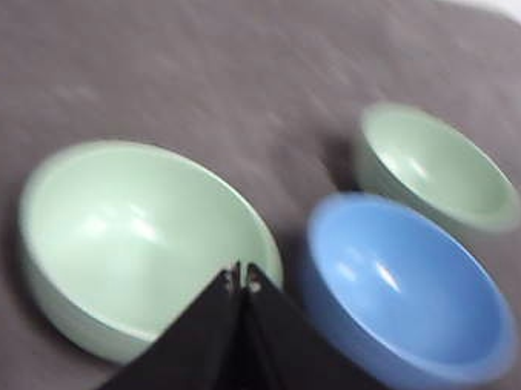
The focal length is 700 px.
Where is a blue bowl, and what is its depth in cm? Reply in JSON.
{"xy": [409, 292], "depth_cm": 48.5}
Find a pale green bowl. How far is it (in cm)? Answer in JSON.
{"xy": [139, 241], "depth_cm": 42.1}
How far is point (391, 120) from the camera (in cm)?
61.8
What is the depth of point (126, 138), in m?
0.51
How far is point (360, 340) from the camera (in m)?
0.39
